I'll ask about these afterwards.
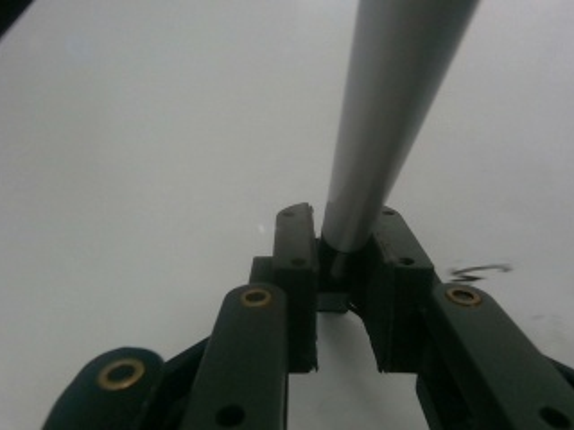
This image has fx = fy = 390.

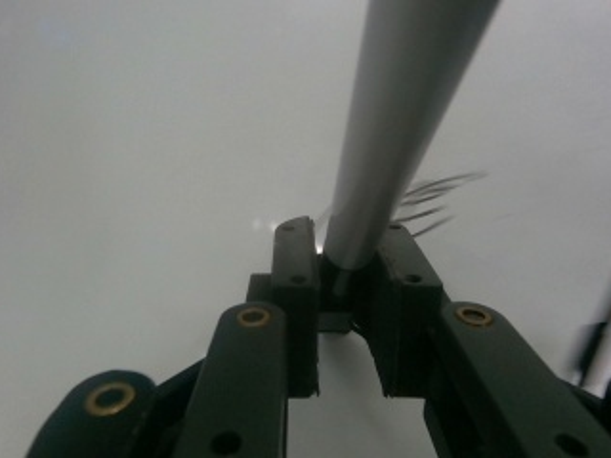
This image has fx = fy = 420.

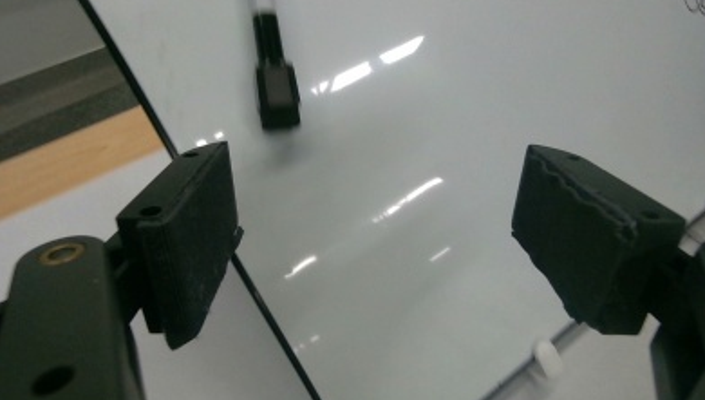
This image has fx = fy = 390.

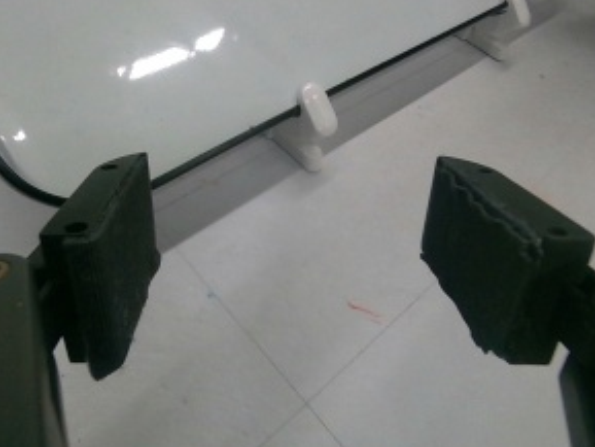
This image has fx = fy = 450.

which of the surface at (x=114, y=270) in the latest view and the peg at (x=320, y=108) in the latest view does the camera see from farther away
peg at (x=320, y=108) in the latest view
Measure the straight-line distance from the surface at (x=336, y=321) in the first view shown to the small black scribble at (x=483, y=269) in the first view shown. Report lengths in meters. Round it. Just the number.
0.04
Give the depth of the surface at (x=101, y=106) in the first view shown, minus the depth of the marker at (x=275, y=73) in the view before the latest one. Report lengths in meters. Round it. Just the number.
0.05
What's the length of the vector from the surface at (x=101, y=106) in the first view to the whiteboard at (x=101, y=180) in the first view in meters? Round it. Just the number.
0.05
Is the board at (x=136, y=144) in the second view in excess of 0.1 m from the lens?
Yes.
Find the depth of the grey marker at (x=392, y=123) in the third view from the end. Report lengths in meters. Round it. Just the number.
0.05
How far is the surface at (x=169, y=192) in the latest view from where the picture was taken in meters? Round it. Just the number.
0.18
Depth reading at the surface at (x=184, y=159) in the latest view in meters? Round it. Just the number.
0.15
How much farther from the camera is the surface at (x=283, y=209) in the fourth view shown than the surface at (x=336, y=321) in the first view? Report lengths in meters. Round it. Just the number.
0.09
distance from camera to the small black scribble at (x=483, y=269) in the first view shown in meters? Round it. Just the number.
0.11
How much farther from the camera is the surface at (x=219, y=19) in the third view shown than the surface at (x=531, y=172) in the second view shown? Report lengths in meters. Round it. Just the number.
0.04
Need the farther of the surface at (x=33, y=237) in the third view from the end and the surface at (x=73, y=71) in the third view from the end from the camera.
surface at (x=73, y=71) in the third view from the end
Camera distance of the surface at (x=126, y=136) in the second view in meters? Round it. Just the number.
0.18
